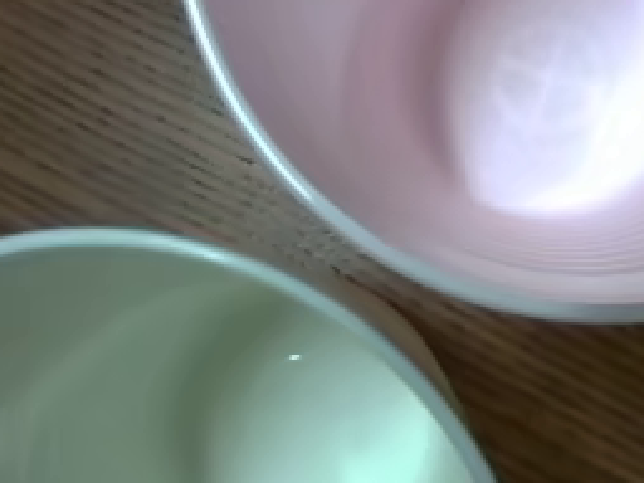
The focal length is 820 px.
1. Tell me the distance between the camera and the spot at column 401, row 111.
Maybe 0.146 meters.
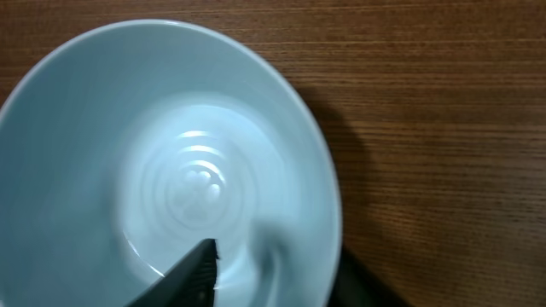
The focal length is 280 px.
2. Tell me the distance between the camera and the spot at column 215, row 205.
Maybe 0.125 meters.
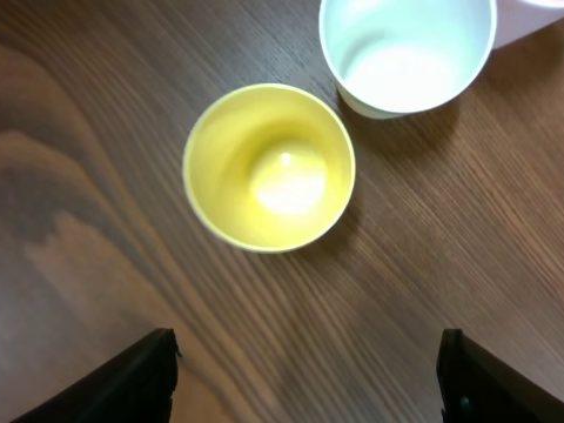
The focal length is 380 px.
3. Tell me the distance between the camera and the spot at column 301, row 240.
Maybe 0.176 meters.
